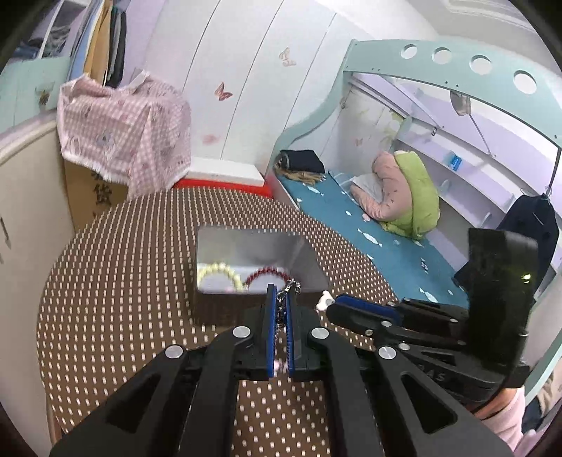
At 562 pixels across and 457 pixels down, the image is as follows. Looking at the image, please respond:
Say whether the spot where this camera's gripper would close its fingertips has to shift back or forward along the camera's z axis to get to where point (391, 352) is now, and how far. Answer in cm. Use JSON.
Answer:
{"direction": "back", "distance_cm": 6.6}

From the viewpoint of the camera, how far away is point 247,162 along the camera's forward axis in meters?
1.623

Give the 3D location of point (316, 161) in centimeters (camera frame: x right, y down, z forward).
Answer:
(24.7, -55.3, 152.0)

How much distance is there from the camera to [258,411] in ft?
0.519

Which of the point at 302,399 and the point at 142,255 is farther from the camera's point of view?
the point at 142,255

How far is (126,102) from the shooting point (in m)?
0.521

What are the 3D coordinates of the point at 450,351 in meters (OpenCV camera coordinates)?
(0.109, 0.074, 0.094)

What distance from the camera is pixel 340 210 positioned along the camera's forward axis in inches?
53.80

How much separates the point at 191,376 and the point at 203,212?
13.81 inches

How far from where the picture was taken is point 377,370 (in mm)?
61

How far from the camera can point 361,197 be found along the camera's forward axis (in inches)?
60.27

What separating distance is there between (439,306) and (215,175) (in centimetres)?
135.6

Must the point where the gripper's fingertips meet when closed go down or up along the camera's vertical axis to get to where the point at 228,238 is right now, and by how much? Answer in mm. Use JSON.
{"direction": "up", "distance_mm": 32}

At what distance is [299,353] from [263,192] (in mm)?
1405

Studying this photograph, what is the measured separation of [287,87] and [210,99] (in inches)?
21.88

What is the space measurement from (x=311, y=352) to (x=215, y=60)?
1.604m

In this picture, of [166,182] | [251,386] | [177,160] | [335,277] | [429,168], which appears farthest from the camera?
[429,168]

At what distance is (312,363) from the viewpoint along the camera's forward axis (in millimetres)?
67

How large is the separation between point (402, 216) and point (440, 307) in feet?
4.455

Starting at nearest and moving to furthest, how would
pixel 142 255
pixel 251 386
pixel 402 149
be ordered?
pixel 251 386 < pixel 142 255 < pixel 402 149

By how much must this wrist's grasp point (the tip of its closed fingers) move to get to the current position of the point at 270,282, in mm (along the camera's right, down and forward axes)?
(-16, 29, 168)

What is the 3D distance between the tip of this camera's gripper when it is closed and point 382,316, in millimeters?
80

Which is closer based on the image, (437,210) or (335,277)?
(335,277)

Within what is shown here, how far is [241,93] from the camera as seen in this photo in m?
1.254

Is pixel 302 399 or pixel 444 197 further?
pixel 444 197

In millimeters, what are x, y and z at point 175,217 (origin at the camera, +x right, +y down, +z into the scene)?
(-185, -33, 345)

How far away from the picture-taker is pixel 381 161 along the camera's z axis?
1461 mm
